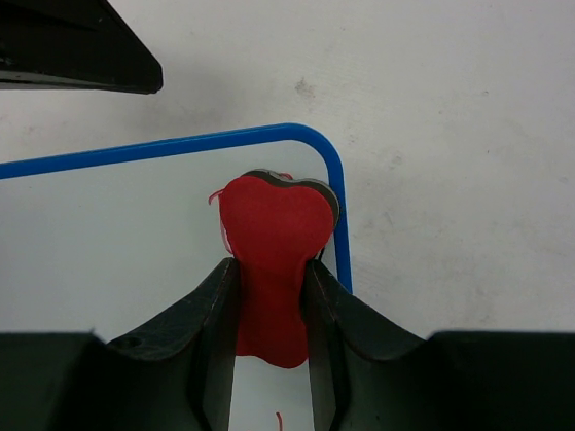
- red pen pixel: Can't see any red pen.
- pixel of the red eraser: (275, 222)
